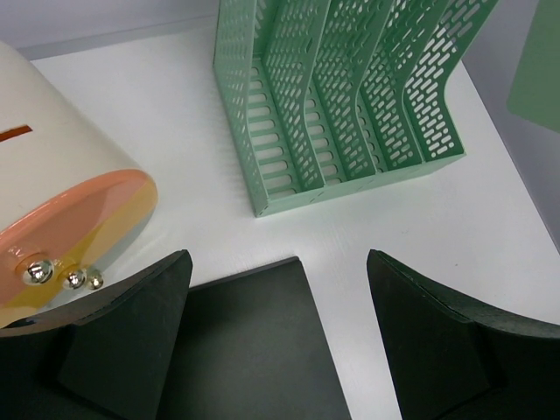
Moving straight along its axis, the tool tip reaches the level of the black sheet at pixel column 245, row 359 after 2.3 in.
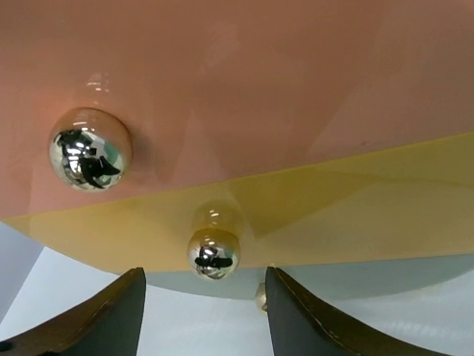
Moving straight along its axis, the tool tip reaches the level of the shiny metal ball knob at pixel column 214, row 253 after 0.5 in.
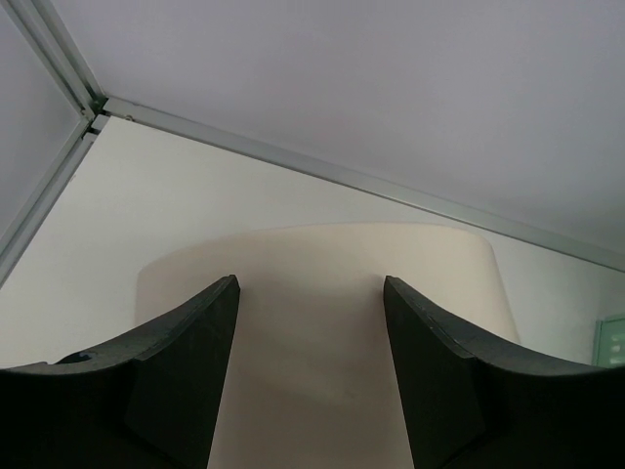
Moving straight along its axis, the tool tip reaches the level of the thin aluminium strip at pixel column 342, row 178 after 10.6 in.
